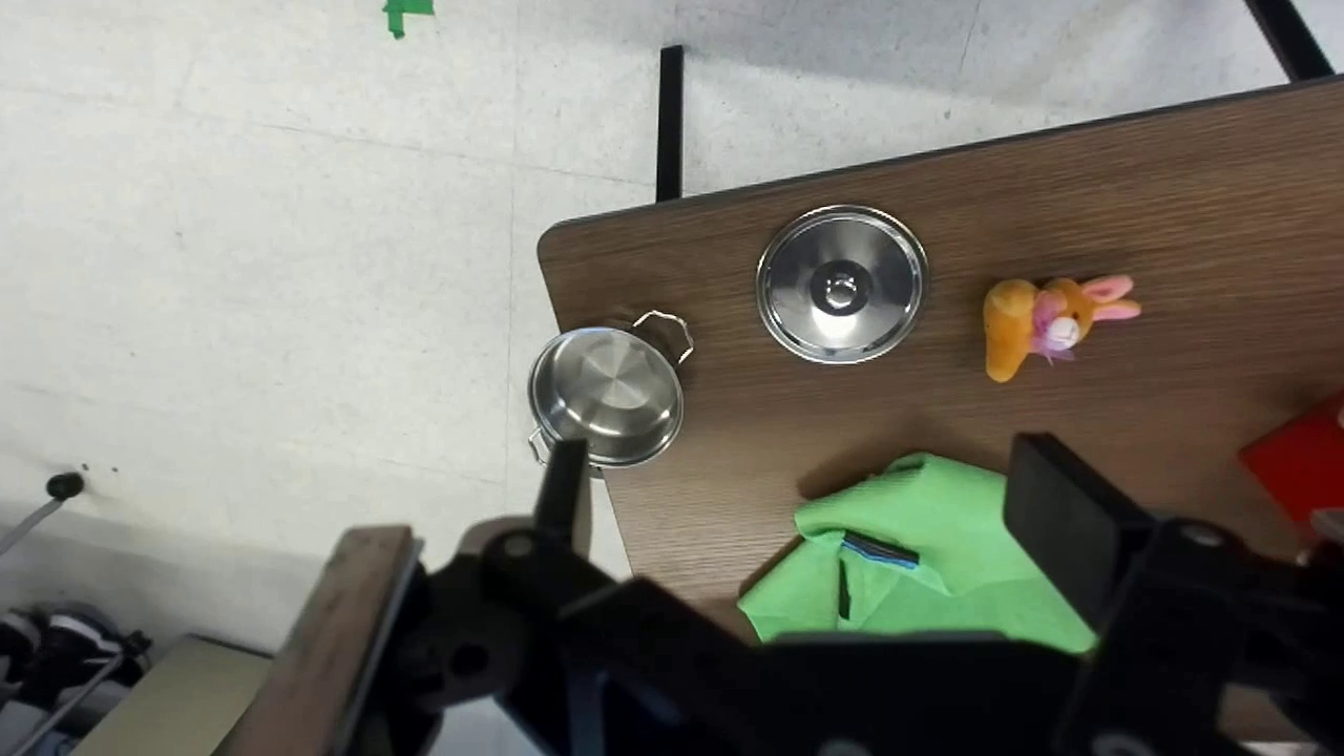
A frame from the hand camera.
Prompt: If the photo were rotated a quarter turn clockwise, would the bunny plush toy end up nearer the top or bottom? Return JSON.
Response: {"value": "bottom"}

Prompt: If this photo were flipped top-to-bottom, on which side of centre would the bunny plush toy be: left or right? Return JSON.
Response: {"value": "right"}

